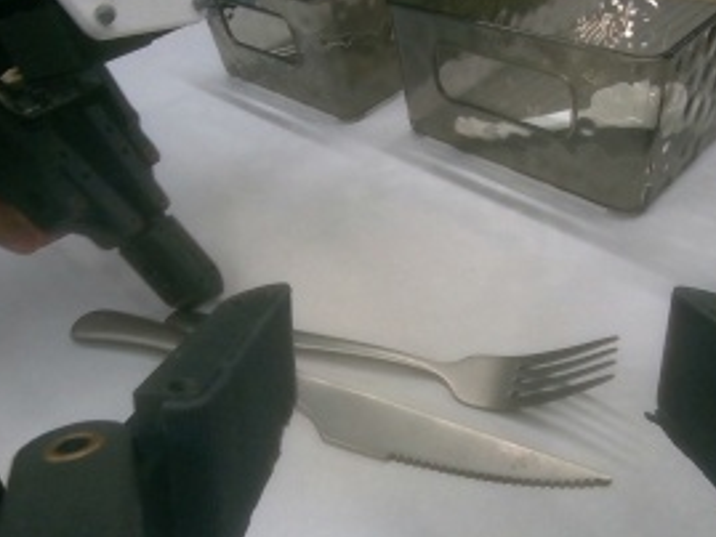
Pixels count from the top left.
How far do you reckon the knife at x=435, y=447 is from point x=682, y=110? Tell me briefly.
About 175 millimeters apart.
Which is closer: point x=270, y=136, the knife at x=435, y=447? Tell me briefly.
Should be the knife at x=435, y=447.
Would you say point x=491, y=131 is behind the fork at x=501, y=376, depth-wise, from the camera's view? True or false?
True
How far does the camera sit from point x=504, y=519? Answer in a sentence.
Its depth is about 172 millimeters.
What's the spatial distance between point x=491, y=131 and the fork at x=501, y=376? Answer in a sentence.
The distance is about 138 millimeters.
